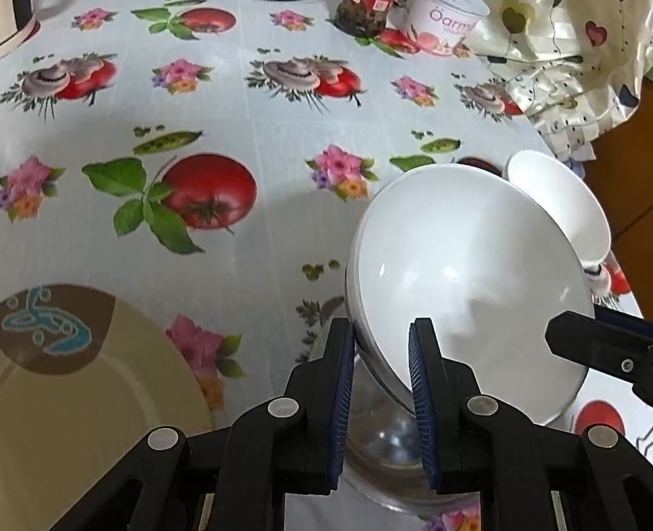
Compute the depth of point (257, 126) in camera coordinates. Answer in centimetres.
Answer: approximately 30 cm
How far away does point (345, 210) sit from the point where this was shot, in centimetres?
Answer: approximately 28 cm
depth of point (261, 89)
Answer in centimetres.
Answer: approximately 33 cm
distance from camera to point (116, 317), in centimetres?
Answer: approximately 17 cm
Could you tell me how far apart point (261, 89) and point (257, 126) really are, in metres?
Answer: approximately 0.05 m
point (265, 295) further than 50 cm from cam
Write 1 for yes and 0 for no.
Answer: 0
